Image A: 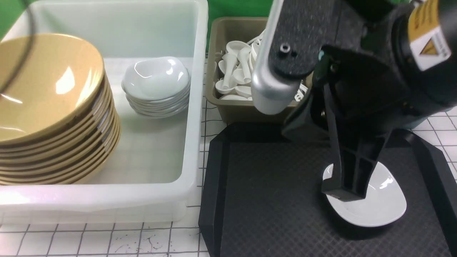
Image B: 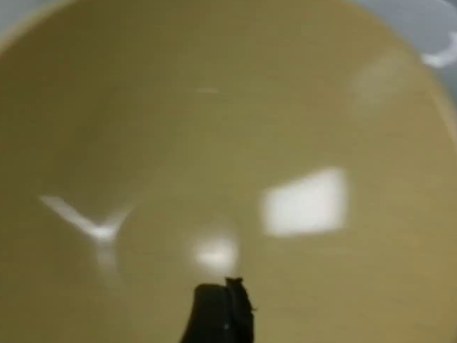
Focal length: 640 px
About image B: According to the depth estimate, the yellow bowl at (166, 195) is 336 millimeters from the camera.
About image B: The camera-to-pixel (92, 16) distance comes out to 280 millimeters.
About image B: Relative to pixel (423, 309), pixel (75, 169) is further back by 47 millimeters.
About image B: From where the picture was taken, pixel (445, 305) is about 254 millimeters away.
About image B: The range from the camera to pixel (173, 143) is 331 millimeters.
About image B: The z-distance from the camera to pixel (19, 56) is 265 millimeters.
